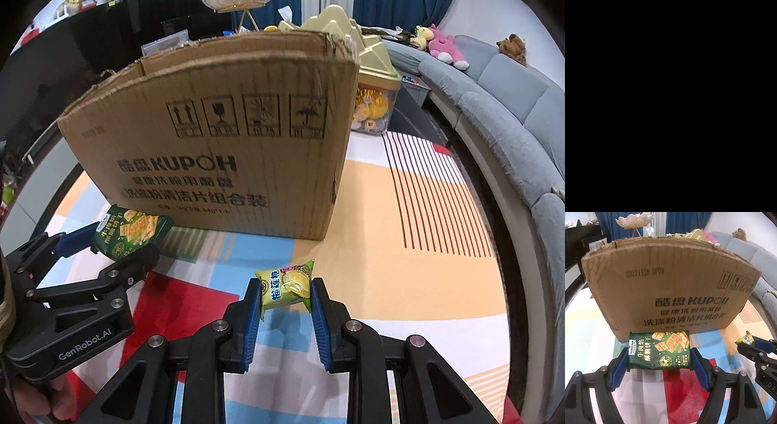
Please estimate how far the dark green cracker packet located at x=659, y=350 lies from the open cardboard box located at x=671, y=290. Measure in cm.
6.6cm

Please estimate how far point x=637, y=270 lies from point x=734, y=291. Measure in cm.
12.6cm

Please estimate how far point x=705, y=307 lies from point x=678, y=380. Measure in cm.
11.4cm

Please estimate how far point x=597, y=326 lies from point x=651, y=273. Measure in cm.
18.3cm

